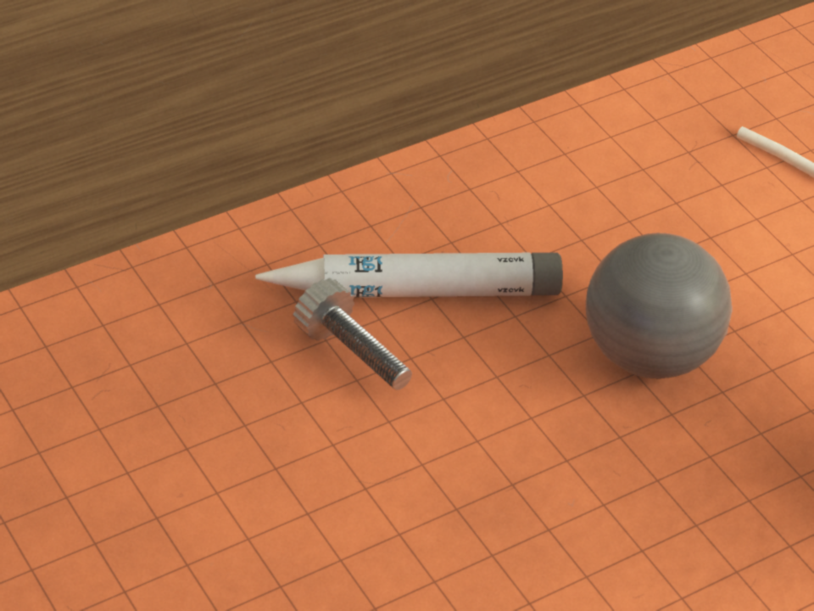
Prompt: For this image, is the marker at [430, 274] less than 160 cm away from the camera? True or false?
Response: True

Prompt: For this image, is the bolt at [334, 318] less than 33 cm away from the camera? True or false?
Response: False

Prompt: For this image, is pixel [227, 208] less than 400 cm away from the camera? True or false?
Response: True

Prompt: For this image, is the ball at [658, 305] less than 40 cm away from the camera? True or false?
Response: False

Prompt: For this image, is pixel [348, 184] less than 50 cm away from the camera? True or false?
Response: False

